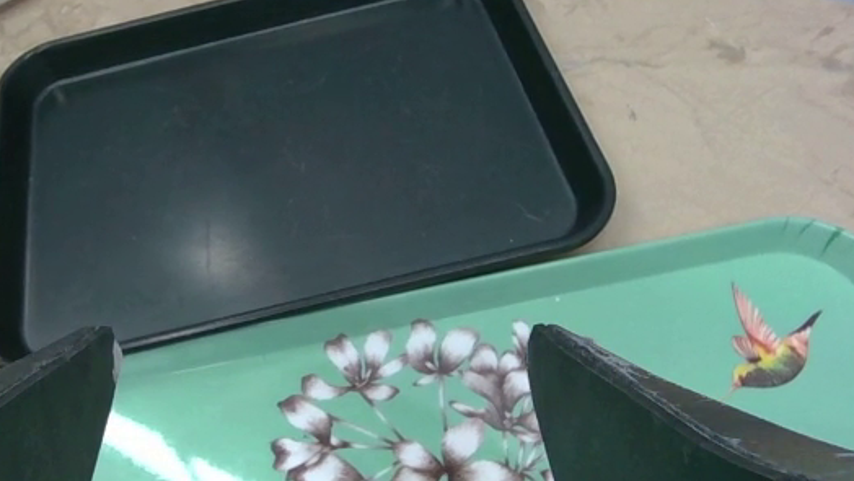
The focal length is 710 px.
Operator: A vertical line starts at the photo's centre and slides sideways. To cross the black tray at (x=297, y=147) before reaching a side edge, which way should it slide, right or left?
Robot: left
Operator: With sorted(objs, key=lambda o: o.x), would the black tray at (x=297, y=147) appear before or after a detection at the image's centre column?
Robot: before
